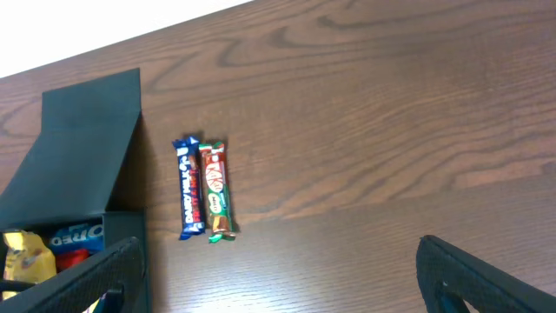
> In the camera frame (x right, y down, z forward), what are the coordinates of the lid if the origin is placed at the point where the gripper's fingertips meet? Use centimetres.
(-30.9, 1.5, 30.3)
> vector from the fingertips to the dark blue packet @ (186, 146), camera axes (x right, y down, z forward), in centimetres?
(-13.2, -4.7, 32.3)
